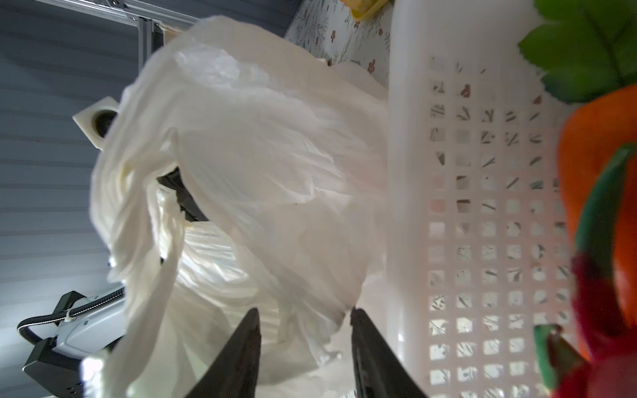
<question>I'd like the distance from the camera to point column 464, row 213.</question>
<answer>Roughly 10.6cm.</answer>
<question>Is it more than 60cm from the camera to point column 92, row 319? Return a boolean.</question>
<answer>false</answer>
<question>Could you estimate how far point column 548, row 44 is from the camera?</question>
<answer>It's 10.1cm away.</answer>
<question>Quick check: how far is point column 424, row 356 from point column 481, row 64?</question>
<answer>Close to 13.2cm.</answer>
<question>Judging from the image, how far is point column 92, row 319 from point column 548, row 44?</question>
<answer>About 48.6cm.</answer>
